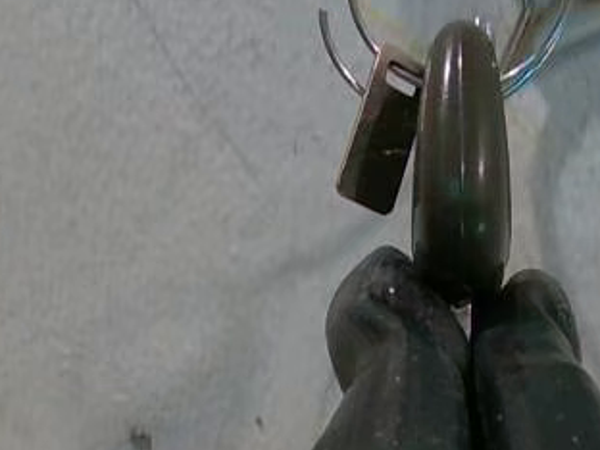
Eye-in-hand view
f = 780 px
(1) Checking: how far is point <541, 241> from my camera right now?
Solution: Approximately 140 mm
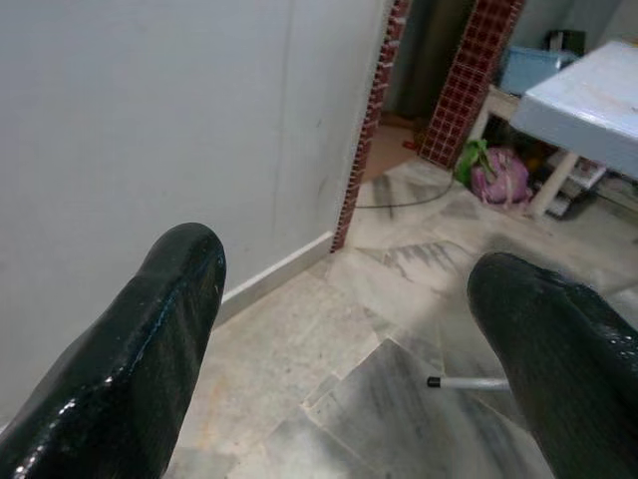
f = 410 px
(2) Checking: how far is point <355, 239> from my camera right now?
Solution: Approximately 1366 mm
